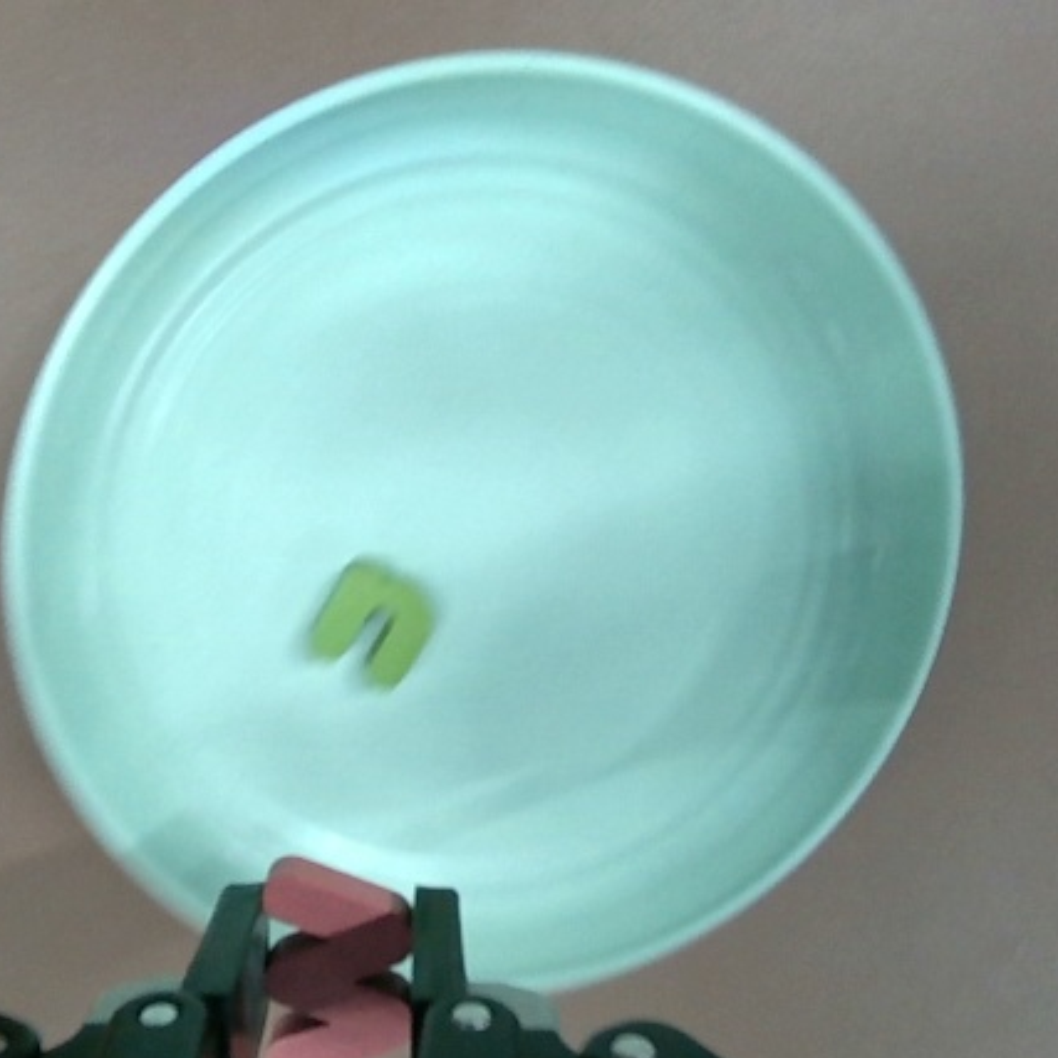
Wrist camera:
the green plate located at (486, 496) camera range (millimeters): 213
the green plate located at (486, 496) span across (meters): 0.196
